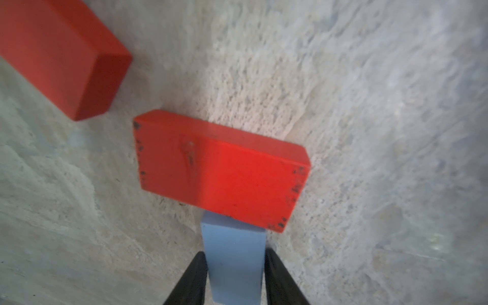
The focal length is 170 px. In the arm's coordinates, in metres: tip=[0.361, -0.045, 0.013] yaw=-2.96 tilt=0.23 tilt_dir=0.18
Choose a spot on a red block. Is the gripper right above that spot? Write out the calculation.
Red block: at (219, 171)
Spot straight below the gripper: (237, 256)
Error right in the image ≈ -0.002 m
Error up in the image ≈ 0.058 m
Image right, in the arm's axes = (cos(yaw), sin(yaw)) = (cos(-2.96), sin(-2.96)) = (-0.984, -0.181)
Image up, in the arm's axes = (-sin(yaw), cos(yaw)) = (0.181, -0.984)
Move = error right · image right + error up · image up = -0.002 · (-0.984, -0.181) + 0.058 · (0.181, -0.984) = (0.012, -0.057) m
Goal = tip + move = (0.361, -0.045) + (0.012, -0.057) = (0.373, -0.102) m
Distance to move = √(0.012² + (-0.057)²) = 0.058 m
Lined up (within 0.02 m)? 0.058 ≥ 0.02, so no
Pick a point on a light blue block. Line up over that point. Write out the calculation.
Light blue block: at (234, 263)
Spot straight below the gripper: (237, 256)
Error right in the image ≈ 0.002 m
Error up in the image ≈ 0.010 m, ignoring height (the point only appears below the landing spot because of the viewpoint)
Image right, in the arm's axes = (cos(yaw), sin(yaw)) = (cos(-2.96), sin(-2.96)) = (-0.984, -0.181)
Image up, in the arm's axes = (-sin(yaw), cos(yaw)) = (0.181, -0.984)
Move = error right · image right + error up · image up = 0.002 · (-0.984, -0.181) + 0.010 · (0.181, -0.984) = (0.000, -0.010) m
Goal = tip + move = (0.361, -0.045) + (0.000, -0.010) = (0.361, -0.055) m
Distance to move = √(0.000² + (-0.010)²) = 0.010 m
Lined up before moving (within 0.02 m)? 0.010 < 0.02, so yes
